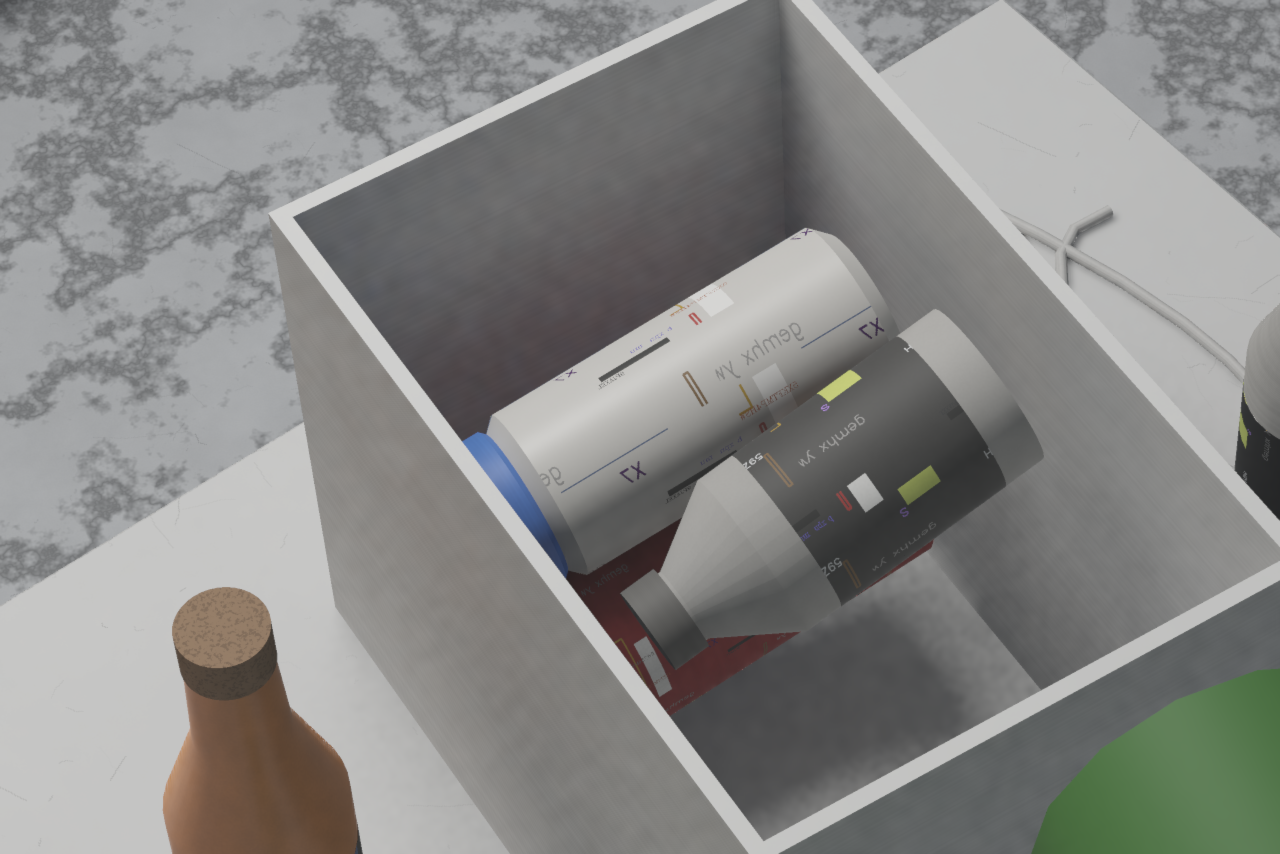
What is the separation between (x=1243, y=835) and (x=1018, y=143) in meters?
0.696

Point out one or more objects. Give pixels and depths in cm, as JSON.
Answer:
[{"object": "jar", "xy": [679, 399], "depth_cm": 141.6}]

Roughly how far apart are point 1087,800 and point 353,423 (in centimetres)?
42.7

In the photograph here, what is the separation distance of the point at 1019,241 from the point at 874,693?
224mm

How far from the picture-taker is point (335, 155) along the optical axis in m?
2.646

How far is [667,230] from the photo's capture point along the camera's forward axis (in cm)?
153.5

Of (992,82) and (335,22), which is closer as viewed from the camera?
(992,82)

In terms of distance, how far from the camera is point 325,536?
1.556 metres

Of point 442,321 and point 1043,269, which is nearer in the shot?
point 1043,269

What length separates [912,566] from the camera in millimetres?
1589

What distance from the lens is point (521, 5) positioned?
2.717m

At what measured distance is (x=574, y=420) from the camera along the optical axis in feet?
4.645

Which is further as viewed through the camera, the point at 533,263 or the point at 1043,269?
the point at 533,263

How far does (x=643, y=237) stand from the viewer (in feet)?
5.021

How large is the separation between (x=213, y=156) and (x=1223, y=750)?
5.411 feet

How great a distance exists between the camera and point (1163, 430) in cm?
135.6

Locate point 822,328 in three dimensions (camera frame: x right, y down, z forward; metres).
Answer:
(0.060, -0.032, 1.424)

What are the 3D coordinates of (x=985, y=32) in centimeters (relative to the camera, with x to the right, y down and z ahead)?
(14.0, -16.0, 175.7)
